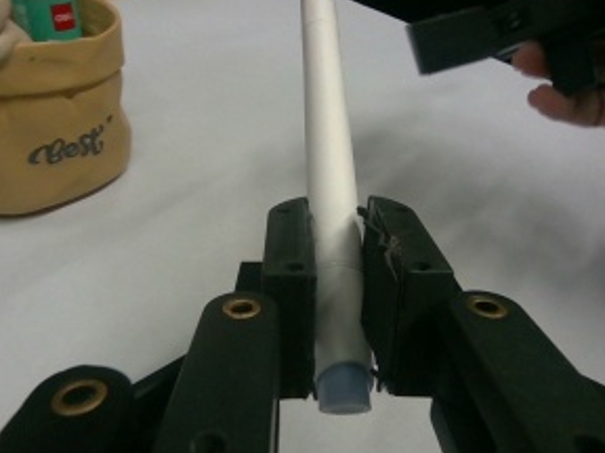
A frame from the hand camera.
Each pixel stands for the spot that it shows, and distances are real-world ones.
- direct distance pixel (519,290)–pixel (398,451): 0.11 m
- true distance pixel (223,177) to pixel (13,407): 0.15 m
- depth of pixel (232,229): 0.22 m
